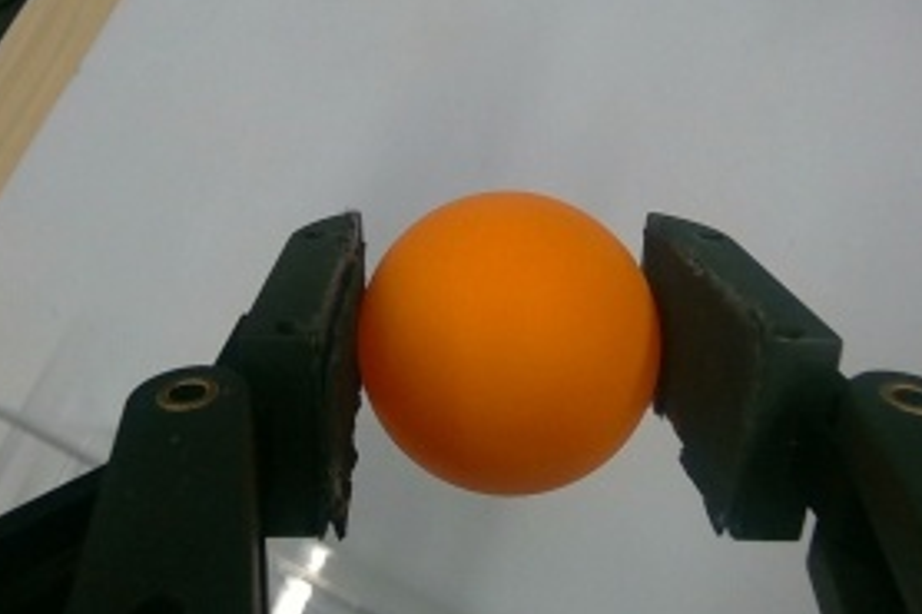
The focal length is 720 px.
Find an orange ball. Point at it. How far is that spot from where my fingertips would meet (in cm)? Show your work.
Where the fingertips would meet: at (506, 267), depth: about 11.2 cm
Orange ball: at (505, 316), depth: about 7.1 cm
Ahead = object depth - fingertip depth = 7.1 - 11.2 = -4.1 cm
Right of the fingertips: about -0.4 cm
Down from the fingertips: about 0.2 cm
Distance = sqrt(ahead^2 + right^2 + down^2) = sqrt((-4.1)^2 + (-0.4)^2 + 0.2^2) = 4.1 cm
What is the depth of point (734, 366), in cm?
6.4
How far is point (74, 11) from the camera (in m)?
0.447
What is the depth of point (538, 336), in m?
0.070
